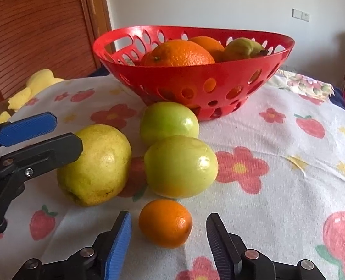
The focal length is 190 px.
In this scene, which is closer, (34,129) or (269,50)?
(34,129)

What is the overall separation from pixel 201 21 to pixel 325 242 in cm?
196.9

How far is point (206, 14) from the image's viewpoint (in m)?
1.55

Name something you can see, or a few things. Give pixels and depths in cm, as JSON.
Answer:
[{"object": "cloth", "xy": [284, 178], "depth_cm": 15.7}]

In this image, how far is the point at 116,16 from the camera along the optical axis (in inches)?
69.92

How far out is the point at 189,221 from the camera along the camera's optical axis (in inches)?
4.47

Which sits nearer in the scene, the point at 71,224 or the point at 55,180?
the point at 71,224

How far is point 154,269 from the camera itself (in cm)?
10.8

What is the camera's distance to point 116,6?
5.552 feet

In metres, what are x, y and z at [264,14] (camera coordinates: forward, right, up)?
(1.359, 0.829, 1.190)

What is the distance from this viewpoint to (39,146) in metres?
0.09

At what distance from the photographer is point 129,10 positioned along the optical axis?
1700mm

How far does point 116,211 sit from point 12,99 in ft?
1.98

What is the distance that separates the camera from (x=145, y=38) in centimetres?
29.3

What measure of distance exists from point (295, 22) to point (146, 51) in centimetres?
181.3

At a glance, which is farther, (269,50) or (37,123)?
(269,50)

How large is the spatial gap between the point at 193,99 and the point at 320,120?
0.20 m

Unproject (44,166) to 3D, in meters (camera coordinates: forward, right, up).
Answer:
(0.089, -0.070, -0.012)
